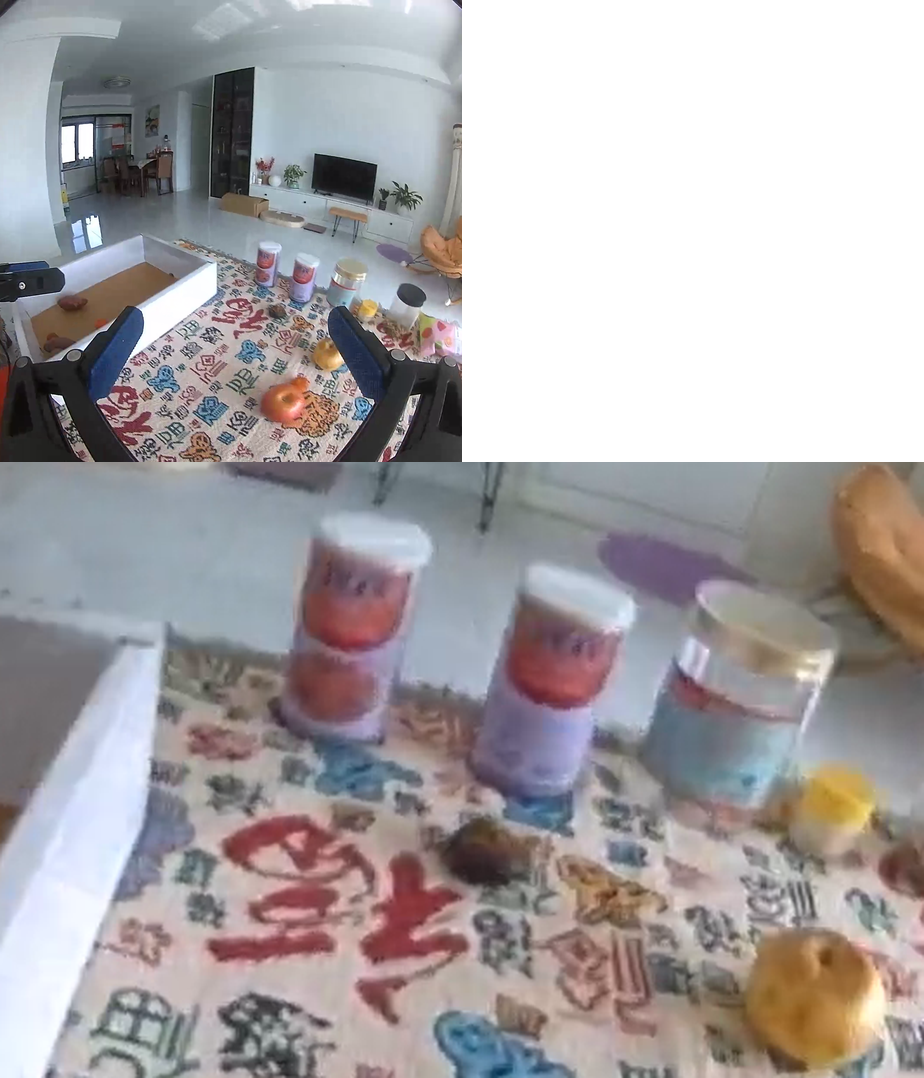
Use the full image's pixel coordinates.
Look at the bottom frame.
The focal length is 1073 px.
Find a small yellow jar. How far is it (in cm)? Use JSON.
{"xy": [836, 804], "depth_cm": 62.3}
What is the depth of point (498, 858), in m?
0.523
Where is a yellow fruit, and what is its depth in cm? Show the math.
Location: (812, 995)
Edges: (813, 927), (813, 1071)
Span in pixels = 1071 - 927 = 144 px
Actual span ~ 6.6 cm
Distance from the camera = focal length * actual span / span in pixels = 1073 * 6.6 / 144 = 49.2 cm
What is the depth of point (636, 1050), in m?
0.463
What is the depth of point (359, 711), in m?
0.589
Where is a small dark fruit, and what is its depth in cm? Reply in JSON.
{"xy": [487, 851], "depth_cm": 52.2}
